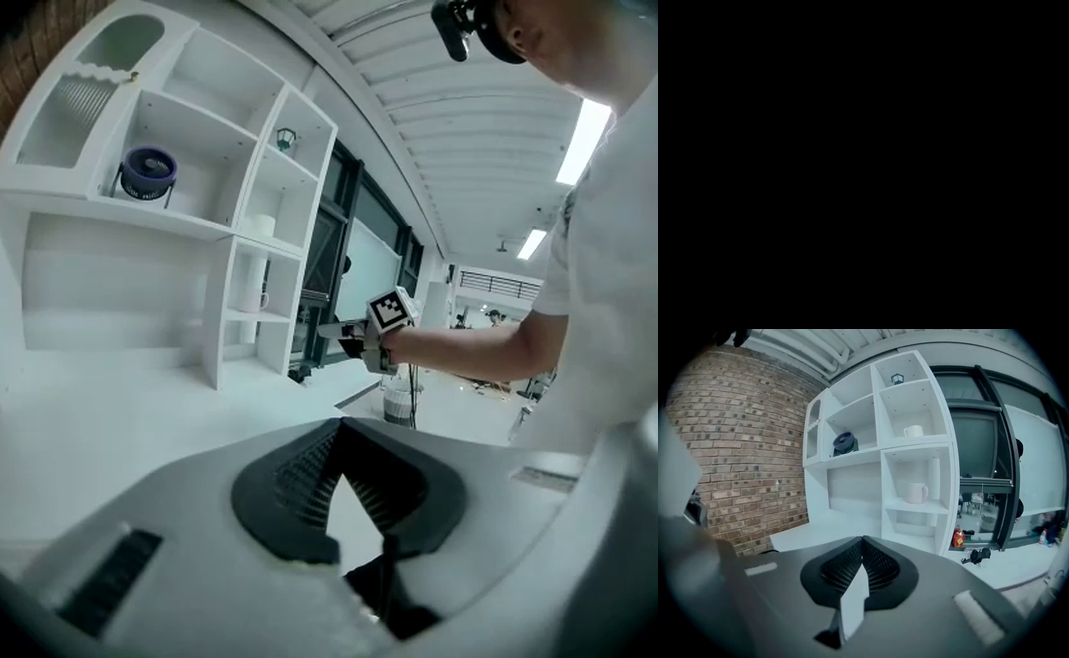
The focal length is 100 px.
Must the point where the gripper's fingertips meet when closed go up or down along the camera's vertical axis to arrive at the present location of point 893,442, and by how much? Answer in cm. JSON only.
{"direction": "up", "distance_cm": 25.8}

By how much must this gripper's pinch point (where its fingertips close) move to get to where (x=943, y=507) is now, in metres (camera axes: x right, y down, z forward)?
(0.327, 0.014, 0.217)

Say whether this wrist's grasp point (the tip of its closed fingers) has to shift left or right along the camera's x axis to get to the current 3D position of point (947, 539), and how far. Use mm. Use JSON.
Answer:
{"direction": "right", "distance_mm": 334}

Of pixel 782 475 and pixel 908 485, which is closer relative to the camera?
pixel 908 485

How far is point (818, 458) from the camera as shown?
623 millimetres

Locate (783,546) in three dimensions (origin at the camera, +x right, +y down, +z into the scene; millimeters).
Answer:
(-499, 339, 444)

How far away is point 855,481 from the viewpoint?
2.754ft

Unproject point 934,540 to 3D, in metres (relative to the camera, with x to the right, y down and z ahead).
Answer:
(0.409, 0.294, 0.462)

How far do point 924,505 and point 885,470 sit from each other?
0.233m

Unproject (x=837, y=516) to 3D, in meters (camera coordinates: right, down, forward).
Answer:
(-0.268, 0.256, 0.934)

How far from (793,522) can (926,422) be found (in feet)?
4.388

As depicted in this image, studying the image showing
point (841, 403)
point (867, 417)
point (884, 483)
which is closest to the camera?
point (884, 483)

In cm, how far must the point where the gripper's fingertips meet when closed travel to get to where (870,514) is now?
71.4

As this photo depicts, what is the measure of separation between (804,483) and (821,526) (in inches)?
18.63

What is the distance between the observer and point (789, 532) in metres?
0.609

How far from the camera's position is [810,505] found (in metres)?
0.820

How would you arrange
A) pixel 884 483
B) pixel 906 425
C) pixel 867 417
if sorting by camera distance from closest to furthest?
1. pixel 884 483
2. pixel 906 425
3. pixel 867 417

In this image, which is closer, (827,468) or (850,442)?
(850,442)

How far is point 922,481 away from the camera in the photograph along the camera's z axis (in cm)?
59.3

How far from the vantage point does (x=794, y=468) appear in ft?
2.624

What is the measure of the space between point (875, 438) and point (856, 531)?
0.703 metres

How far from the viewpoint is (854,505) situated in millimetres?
870

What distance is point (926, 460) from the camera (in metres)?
0.571

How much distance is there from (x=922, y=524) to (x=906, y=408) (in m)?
0.789

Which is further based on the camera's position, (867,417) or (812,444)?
(812,444)

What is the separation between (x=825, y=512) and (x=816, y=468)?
1.498 ft

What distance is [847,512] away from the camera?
0.921 m
